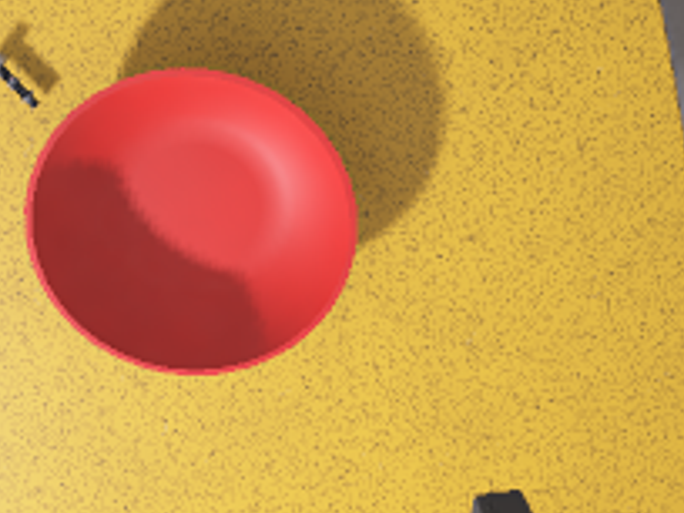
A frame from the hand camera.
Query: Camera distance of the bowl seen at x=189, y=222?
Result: 36.3 centimetres
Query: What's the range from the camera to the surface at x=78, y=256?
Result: 35.3 centimetres
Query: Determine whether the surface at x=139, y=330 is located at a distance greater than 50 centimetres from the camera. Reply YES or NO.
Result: NO
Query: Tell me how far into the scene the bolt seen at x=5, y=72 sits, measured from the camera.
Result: 32.5 centimetres
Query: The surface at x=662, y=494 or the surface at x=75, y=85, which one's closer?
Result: the surface at x=75, y=85
